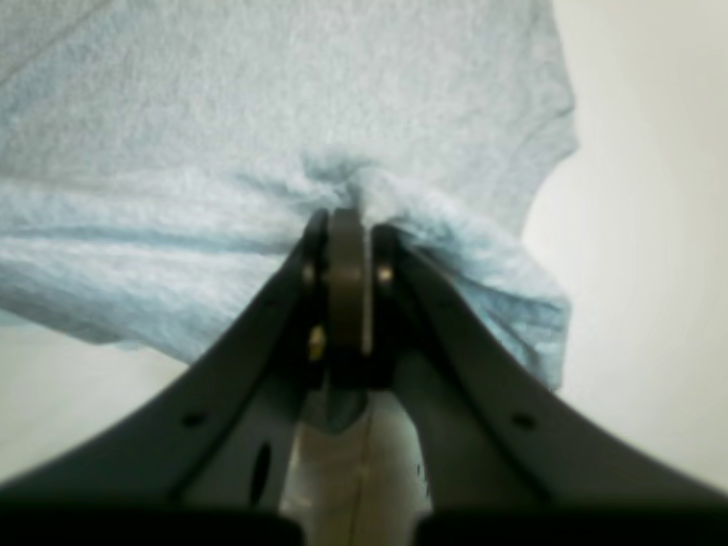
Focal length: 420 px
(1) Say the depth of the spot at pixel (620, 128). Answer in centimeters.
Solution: About 23.1 cm.
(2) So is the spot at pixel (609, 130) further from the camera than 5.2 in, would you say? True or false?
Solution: True.
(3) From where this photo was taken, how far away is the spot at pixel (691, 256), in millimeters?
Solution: About 227 mm.
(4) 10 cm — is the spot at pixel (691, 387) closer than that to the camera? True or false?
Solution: False.
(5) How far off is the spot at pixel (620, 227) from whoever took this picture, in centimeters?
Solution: About 22.8 cm.
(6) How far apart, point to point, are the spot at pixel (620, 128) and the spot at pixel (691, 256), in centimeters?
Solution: About 8.0 cm.
